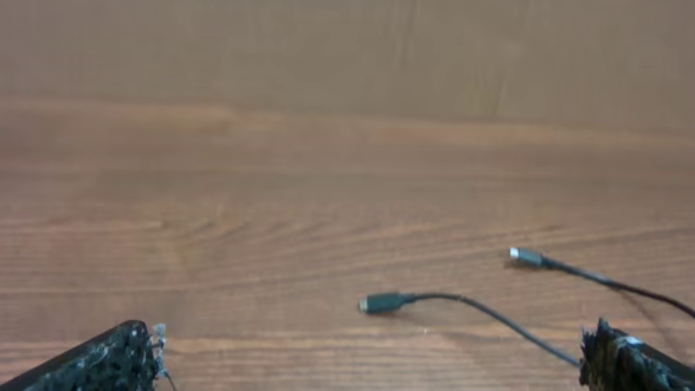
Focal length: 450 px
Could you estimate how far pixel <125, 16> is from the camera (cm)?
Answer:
53.9 centimetres
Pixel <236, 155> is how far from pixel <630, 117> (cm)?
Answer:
59.4 centimetres
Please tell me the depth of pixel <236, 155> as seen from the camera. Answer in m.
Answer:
0.498 metres
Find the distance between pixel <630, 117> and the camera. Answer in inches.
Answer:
26.5 inches
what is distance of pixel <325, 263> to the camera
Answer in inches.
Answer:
14.4 inches
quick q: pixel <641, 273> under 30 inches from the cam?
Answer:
yes
